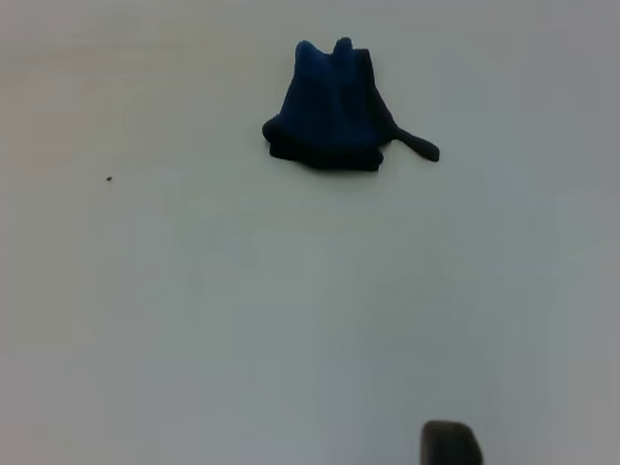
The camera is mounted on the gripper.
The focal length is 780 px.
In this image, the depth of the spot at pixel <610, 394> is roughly 19 inches.
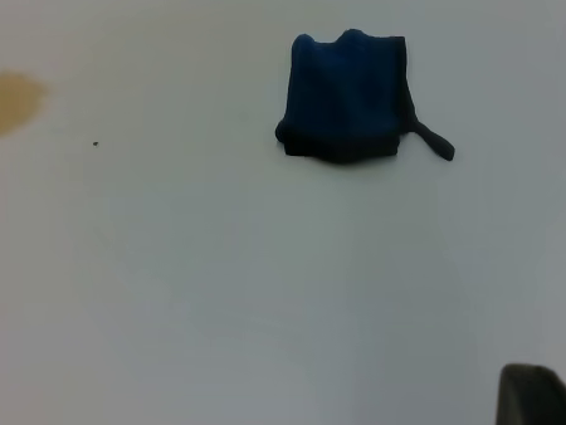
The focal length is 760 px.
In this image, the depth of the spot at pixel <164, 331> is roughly 20 inches.
